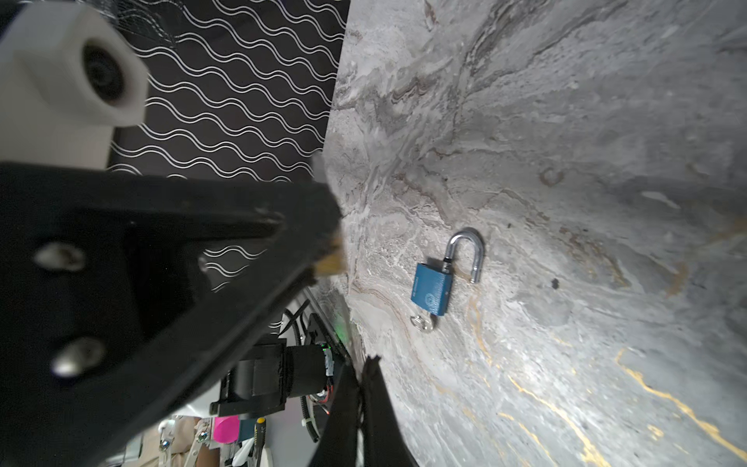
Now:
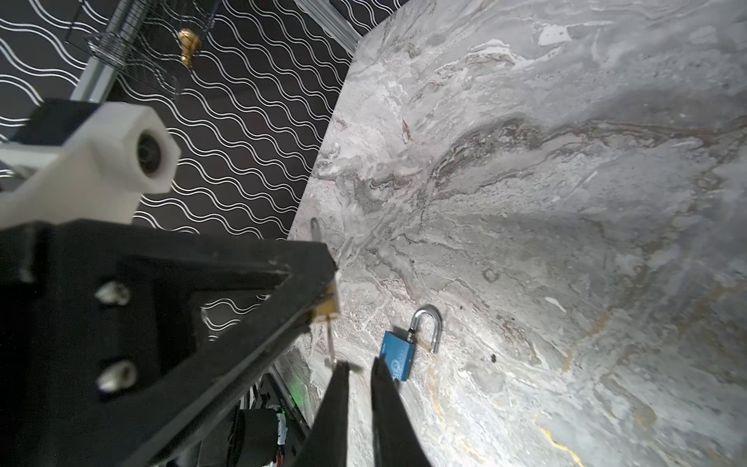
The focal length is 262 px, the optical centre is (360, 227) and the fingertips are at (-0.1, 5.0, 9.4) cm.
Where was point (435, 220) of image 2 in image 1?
[471, 121]
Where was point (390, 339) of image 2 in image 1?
[423, 272]
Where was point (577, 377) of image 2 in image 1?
[694, 301]
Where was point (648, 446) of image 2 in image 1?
out of view
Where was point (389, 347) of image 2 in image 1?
[422, 281]
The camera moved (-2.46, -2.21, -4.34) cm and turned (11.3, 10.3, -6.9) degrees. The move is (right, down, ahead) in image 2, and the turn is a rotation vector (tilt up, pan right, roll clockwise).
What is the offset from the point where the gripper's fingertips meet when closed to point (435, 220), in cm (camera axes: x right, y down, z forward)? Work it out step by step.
Same point in image 1: (471, 121)
Lens distortion: small, but non-square pixels can throw off triangulation
Estimated depth ~ 29.9 cm
Right of the camera = (x - centre x) * depth / focal length = (435 - 360) * 29.9 / 262 = 8.6 cm
Down from the camera = (y - centre y) * depth / focal length = (220 - 227) * 29.9 / 262 = -0.8 cm
From the fingertips = (right, down, depth) - fingertips = (8.6, -0.8, 29.9) - (-0.1, 5.0, 9.4) = (8.7, -5.8, 20.5) cm
Would the fingertips close on that exact spot? no
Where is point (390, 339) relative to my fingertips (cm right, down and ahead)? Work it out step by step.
Same point in image 1: (423, 272)
Lens distortion: small
Without the rotation = (423, 272) rotated by (-11.3, -10.3, 6.9) degrees = (368, 331)
Disparity in x = 368 - 390 = -22 px
Pixels from centre = 368 - 360 = 8 px
Depth = (focal length * move right - pixels from centre * move ahead) / disparity = (262 * (-2.46) - 8 * (-4.34)) / (-22) = (-644.52 - (-34.72)) / (-22) = -609.8 / (-22) = 27.7 cm
Right of the camera ~ 3.1 cm
Down from the camera ~ 11.2 cm
From the fingertips = (right, down, depth) - fingertips = (3.1, 11.2, 27.7) - (-0.1, 5.0, 9.4) = (3.2, 6.2, 18.3) cm
Would the fingertips close on that exact spot? no
